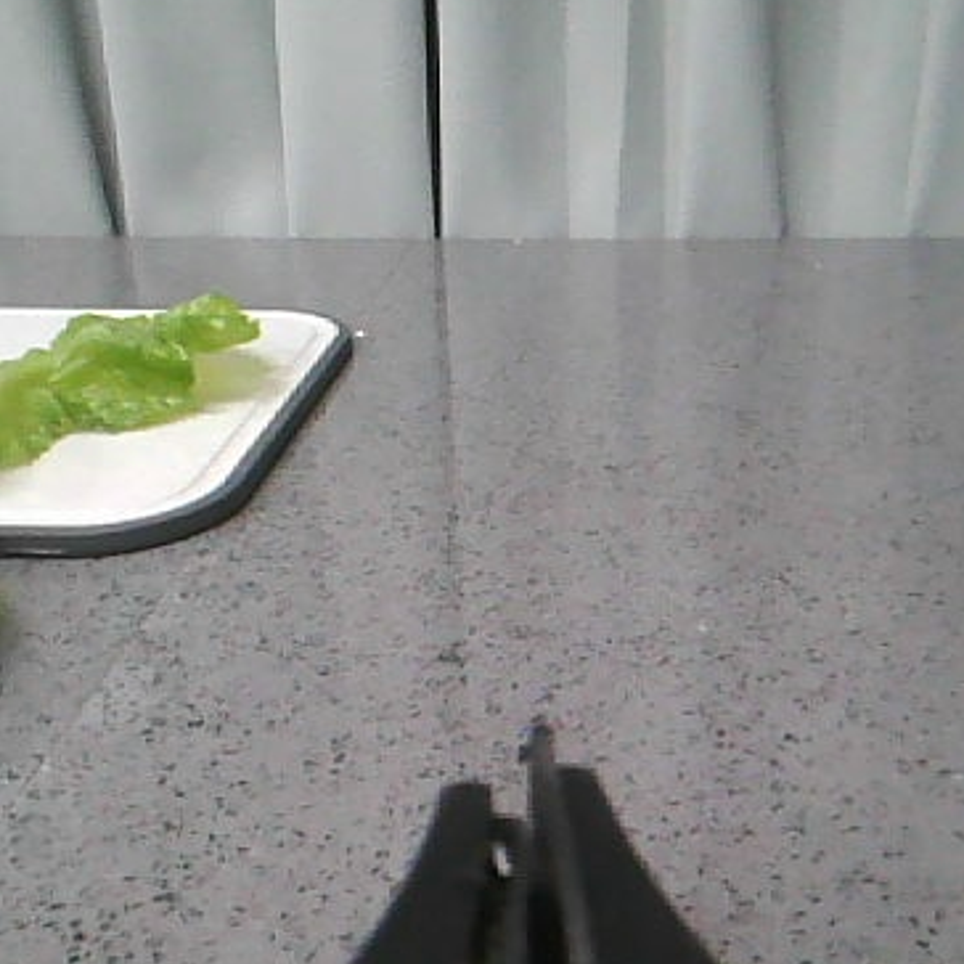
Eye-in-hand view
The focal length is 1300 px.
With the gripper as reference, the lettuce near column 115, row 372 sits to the left.
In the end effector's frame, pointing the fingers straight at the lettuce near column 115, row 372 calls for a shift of 15 centimetres to the left and 5 centimetres down.
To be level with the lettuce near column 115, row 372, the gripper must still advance 37 centimetres.
